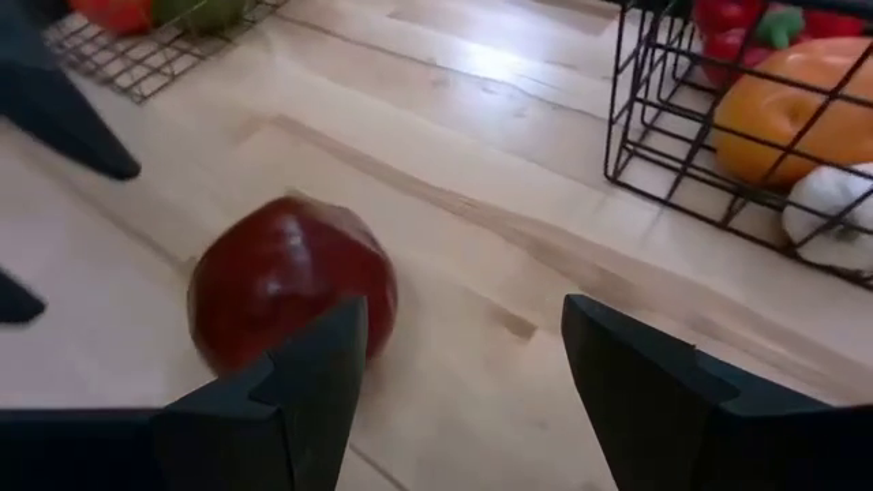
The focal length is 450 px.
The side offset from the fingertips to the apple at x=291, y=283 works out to 5.7 cm left.
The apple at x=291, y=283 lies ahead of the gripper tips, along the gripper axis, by 3.5 cm.
